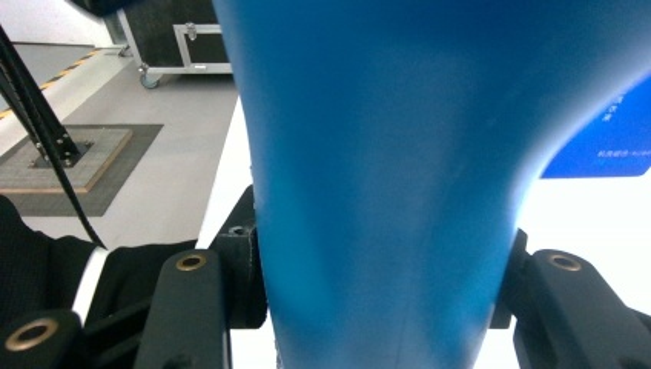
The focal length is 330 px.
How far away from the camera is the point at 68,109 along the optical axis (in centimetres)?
167.9

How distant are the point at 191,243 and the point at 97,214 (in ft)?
3.22

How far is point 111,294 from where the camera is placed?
0.976 feet

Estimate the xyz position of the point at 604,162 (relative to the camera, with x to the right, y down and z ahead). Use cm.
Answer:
(23.8, -2.0, 28.1)

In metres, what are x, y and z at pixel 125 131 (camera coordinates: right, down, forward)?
(-0.901, -0.244, 1.500)

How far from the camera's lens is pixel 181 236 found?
106.4 cm

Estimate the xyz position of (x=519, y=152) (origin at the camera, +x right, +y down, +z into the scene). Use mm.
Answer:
(28, -5, 48)

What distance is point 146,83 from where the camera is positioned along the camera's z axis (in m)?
1.85

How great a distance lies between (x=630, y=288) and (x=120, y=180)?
143.9 cm

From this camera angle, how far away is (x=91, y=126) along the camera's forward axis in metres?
1.53

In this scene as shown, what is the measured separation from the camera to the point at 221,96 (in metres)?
1.81

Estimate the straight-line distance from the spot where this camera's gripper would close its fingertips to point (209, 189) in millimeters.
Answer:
1209

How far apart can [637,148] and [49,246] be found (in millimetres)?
525

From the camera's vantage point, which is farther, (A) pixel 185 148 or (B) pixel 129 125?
(B) pixel 129 125

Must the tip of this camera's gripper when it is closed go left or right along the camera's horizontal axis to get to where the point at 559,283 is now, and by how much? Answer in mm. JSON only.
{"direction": "right", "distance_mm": 37}

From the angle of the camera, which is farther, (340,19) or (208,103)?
(208,103)

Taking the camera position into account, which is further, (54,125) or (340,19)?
(54,125)

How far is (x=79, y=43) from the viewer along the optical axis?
242.0 centimetres

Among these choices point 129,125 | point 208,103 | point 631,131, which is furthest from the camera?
point 208,103

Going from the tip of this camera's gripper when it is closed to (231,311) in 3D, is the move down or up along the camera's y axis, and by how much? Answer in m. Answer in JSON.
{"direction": "down", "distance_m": 0.020}

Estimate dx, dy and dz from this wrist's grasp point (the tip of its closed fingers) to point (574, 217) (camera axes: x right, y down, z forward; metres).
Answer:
(0.185, 0.017, 0.143)

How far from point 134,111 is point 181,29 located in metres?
0.48

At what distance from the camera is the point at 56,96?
179.5 centimetres

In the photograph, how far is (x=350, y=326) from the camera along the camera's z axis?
0.07 m

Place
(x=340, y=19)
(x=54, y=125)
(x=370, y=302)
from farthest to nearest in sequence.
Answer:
(x=54, y=125) → (x=370, y=302) → (x=340, y=19)

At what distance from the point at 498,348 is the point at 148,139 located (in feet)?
5.26

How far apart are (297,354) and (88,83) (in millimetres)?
2384
